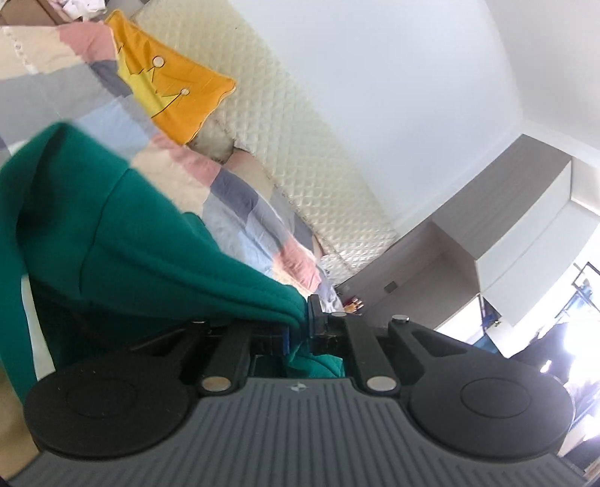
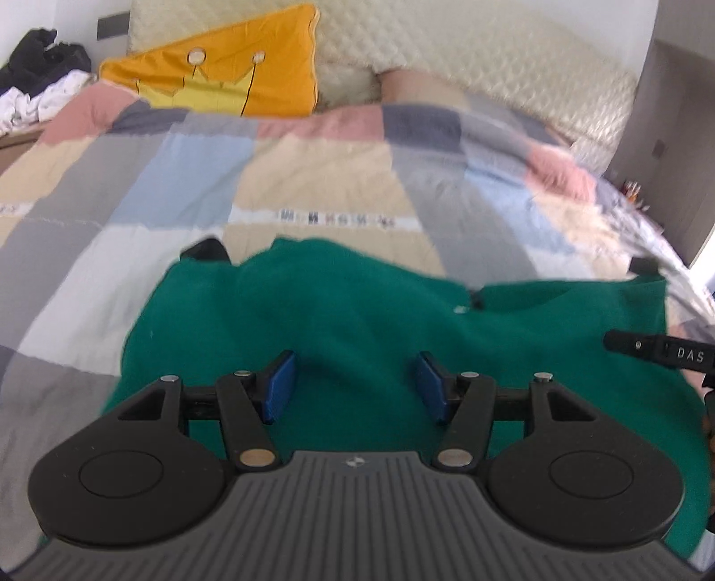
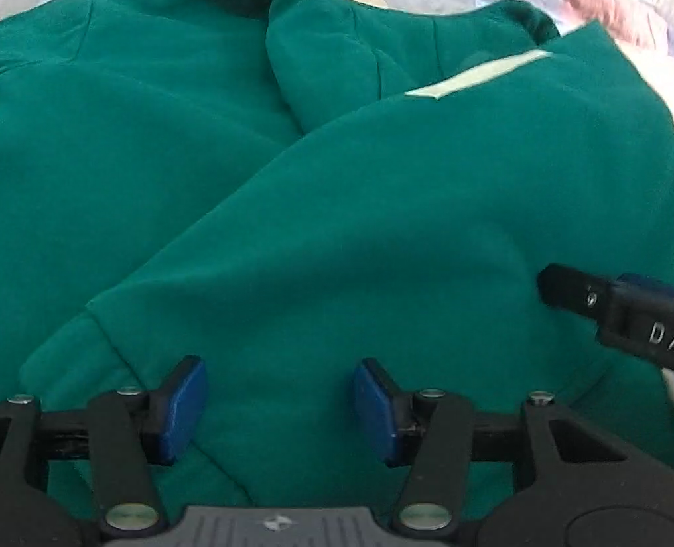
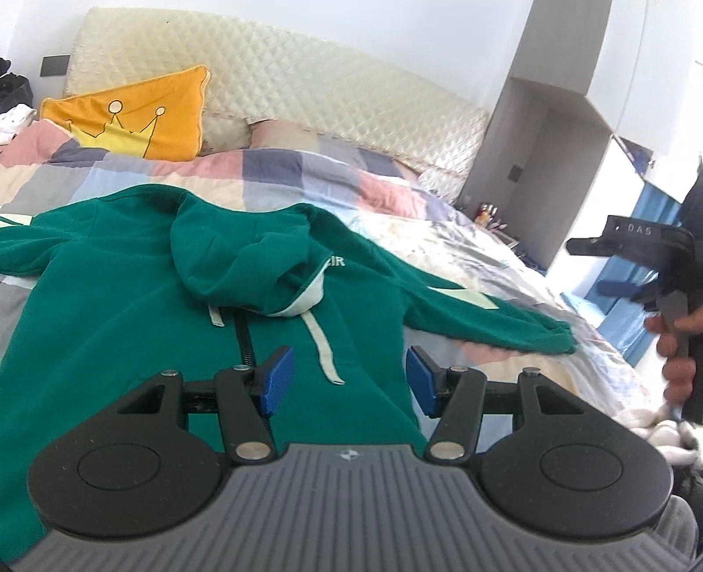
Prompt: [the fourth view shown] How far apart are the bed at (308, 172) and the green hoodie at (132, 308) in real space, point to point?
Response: ~680 millimeters.

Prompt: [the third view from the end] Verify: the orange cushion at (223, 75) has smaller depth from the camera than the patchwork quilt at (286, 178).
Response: No.

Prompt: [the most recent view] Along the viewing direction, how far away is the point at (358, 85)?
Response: ~1126 millimeters.

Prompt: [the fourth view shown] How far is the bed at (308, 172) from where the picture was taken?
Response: ~901 millimeters.

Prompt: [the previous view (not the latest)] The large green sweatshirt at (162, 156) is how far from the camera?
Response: ~230 millimeters.

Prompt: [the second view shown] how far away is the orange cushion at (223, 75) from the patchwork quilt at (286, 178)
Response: ~439 millimeters.

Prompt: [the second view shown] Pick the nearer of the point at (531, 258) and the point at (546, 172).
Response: The point at (531, 258).

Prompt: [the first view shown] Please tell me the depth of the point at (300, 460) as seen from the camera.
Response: ~38 millimeters.

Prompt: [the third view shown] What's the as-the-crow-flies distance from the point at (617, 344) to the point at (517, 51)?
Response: ~305 millimeters.

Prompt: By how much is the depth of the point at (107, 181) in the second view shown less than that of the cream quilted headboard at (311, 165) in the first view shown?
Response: 929 millimeters.

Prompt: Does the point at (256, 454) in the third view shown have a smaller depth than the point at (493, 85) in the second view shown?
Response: Yes.

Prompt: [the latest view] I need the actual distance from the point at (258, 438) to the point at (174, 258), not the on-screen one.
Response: ~422 millimeters.

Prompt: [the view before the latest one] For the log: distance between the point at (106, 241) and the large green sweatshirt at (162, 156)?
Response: ~58 millimeters.

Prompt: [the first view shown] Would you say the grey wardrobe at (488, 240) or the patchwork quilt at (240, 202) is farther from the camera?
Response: The grey wardrobe.

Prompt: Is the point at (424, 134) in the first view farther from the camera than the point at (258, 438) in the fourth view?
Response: Yes.

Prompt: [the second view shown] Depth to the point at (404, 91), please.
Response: ~754 millimeters.

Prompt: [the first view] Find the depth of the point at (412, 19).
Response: ~1094 millimeters.

